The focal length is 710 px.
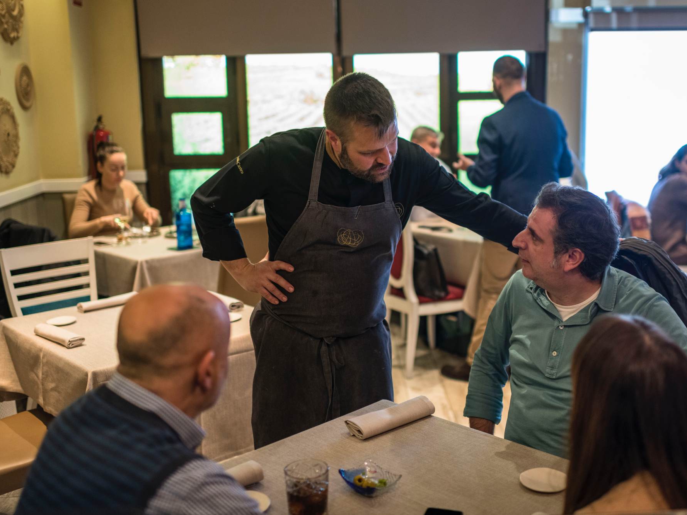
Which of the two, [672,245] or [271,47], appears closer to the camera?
[672,245]

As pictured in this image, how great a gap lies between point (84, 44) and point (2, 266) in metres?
2.79

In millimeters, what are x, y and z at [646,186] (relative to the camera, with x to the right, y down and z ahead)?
(2621, -618, 6114)

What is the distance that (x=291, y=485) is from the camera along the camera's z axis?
127cm

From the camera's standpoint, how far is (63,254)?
353cm

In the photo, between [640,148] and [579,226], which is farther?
[640,148]

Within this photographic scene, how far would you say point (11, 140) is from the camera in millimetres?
4637

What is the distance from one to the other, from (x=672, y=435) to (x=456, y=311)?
355 cm

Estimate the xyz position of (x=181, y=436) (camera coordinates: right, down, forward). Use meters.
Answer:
(-0.24, 0.26, 1.04)

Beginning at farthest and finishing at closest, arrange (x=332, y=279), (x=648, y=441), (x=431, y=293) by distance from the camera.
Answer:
(x=431, y=293) > (x=332, y=279) > (x=648, y=441)

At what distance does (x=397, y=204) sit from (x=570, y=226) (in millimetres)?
482

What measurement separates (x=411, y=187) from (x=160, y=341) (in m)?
1.14

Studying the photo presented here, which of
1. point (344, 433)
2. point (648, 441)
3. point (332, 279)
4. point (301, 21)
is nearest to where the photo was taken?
point (648, 441)

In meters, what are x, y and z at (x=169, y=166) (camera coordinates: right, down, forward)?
(-1.45, -0.76, 5.95)

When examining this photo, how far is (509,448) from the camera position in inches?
61.4

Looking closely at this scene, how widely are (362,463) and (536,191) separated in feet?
9.39

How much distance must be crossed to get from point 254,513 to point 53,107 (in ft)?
16.1

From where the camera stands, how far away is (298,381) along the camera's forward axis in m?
2.00

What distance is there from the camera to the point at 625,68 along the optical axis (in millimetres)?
5874

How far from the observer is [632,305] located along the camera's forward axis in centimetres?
173

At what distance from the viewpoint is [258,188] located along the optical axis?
1.92m

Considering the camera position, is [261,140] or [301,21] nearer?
[261,140]

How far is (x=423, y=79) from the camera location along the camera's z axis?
587 cm
